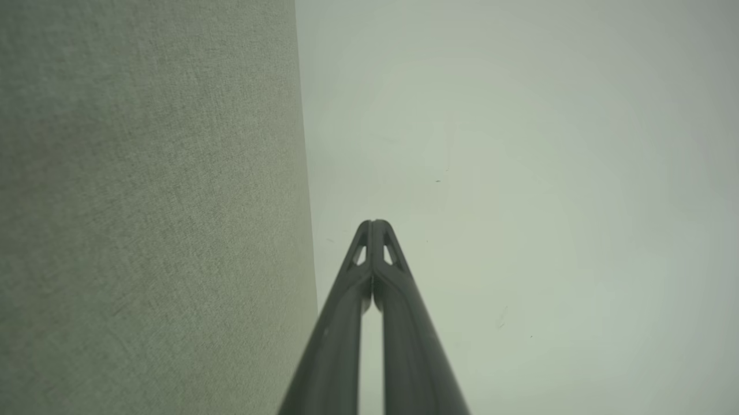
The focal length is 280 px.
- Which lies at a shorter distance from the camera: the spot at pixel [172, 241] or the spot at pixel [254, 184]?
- The spot at pixel [172, 241]
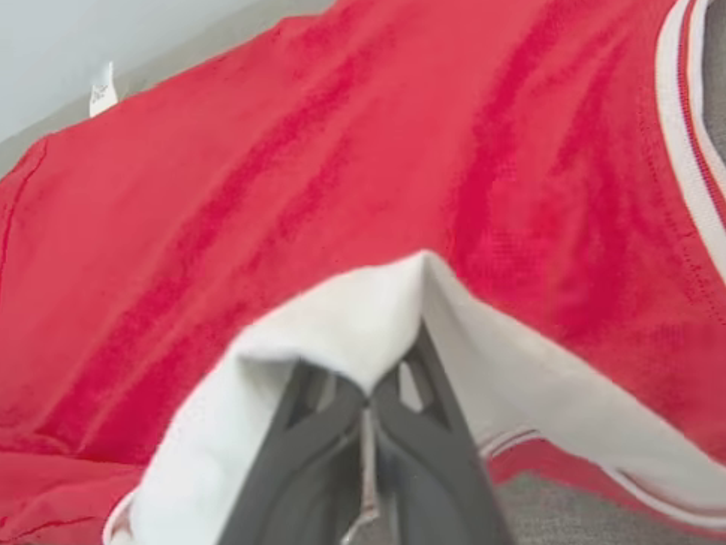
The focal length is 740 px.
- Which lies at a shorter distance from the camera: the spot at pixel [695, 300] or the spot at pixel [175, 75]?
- The spot at pixel [695, 300]
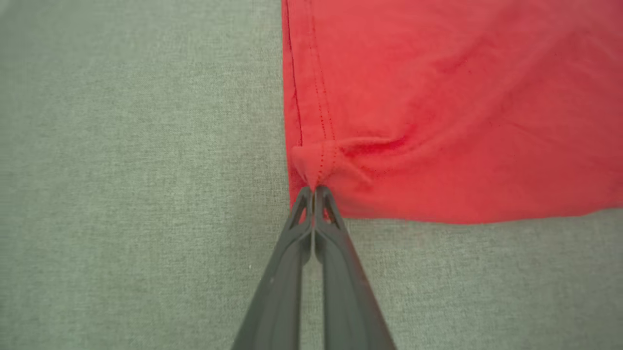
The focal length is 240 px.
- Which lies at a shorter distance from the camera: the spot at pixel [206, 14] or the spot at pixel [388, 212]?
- The spot at pixel [388, 212]
